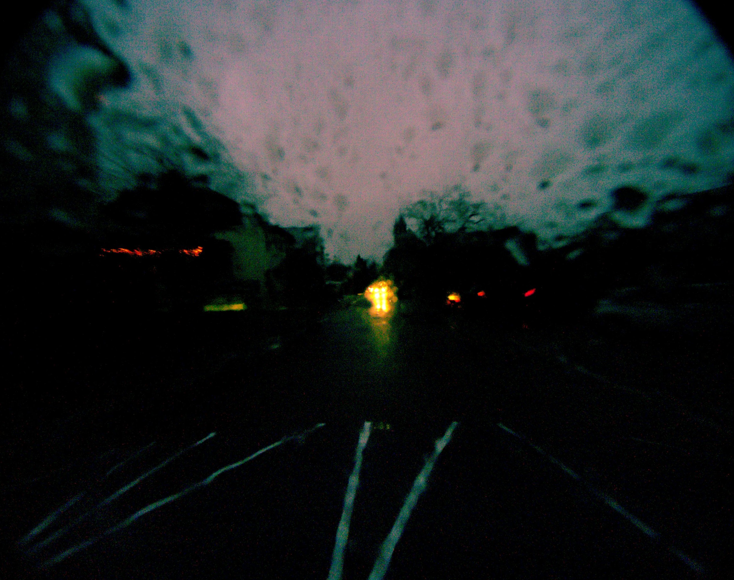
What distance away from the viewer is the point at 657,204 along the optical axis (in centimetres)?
2555

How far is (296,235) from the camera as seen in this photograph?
3775 cm

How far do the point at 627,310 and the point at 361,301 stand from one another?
972 inches

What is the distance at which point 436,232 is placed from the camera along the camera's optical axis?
28.7 metres

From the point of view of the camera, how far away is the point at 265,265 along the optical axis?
20.0 m

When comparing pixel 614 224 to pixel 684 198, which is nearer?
pixel 684 198

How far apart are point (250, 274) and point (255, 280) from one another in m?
0.54

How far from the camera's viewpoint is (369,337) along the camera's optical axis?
8774 millimetres

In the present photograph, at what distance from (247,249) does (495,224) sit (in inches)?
692

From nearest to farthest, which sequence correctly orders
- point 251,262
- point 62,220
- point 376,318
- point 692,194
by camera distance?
point 62,220 → point 376,318 → point 251,262 → point 692,194

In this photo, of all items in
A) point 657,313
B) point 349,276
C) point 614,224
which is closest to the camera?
point 657,313

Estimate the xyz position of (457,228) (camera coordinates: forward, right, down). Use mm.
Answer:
(32032, 11011, -7945)

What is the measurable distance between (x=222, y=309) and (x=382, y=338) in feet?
36.8

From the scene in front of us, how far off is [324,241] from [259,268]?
9.39m

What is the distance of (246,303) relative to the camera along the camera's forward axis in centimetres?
1581

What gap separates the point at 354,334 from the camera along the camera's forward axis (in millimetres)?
9374

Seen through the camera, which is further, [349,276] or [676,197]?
[349,276]

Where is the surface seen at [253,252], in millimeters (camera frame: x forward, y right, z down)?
(18718, -8314, -2932)

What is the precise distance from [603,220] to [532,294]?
23357mm

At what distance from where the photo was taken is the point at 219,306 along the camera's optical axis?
1502 cm

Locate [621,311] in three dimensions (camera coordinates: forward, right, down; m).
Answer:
(7.36, 7.23, 0.55)

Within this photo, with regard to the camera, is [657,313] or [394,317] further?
[394,317]

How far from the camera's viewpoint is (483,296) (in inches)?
555
